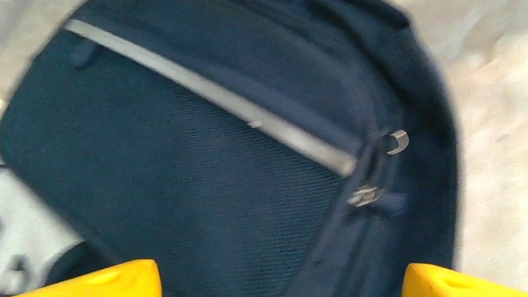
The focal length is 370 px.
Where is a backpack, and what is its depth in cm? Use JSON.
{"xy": [254, 139], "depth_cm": 20.1}
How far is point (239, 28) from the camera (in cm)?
22.3
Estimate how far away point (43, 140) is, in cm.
23.7
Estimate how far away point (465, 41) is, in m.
0.302
